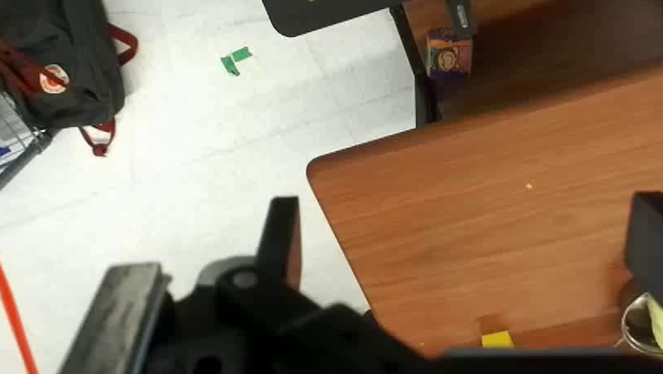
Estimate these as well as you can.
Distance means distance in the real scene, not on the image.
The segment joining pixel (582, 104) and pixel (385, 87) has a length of 3 ft.
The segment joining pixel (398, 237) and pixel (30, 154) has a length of 3 ft.
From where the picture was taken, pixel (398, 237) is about 2 ft away.
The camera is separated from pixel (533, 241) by 2 ft.
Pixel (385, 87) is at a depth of 4 ft.
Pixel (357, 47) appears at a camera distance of 4 ft.
